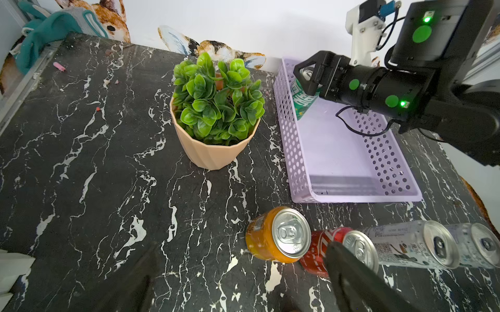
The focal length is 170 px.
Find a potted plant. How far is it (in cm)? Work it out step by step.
Position in the image: (217, 102)
Endpoints: (210, 169), (222, 61)
Span in the image = √((222 − 210)² + (169 − 61)²) = 109 px
Real span ≈ 16.8 cm
Distance = focal length × real span ÷ span in the image = 170 × 16.8 ÷ 109 = 26.2 cm
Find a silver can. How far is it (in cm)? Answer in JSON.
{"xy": [417, 244], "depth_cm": 23.4}
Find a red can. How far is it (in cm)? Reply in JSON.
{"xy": [311, 261], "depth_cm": 27.8}
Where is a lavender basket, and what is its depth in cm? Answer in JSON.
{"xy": [342, 167], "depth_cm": 43.5}
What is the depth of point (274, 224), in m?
0.222
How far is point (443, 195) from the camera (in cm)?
48.0
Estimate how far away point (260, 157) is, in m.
0.391
